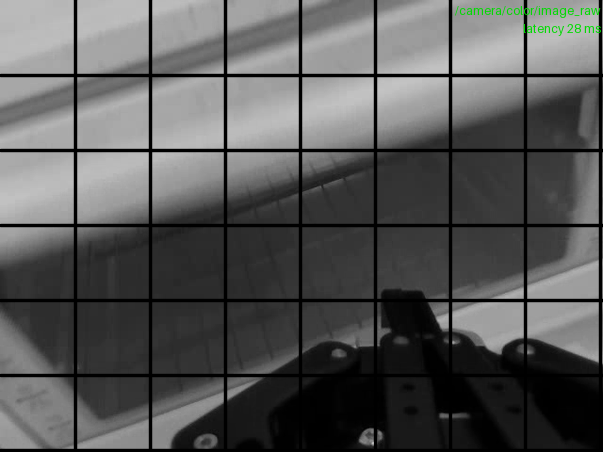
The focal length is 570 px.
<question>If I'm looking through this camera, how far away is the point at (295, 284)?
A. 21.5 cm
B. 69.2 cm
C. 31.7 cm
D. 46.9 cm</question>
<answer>D.</answer>
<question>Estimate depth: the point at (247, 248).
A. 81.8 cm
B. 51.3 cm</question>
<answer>B.</answer>
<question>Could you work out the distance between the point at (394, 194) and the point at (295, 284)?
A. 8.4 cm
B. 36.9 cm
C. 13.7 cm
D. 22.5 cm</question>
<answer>C.</answer>
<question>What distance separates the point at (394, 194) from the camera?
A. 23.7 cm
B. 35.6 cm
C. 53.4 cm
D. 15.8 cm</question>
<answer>C.</answer>
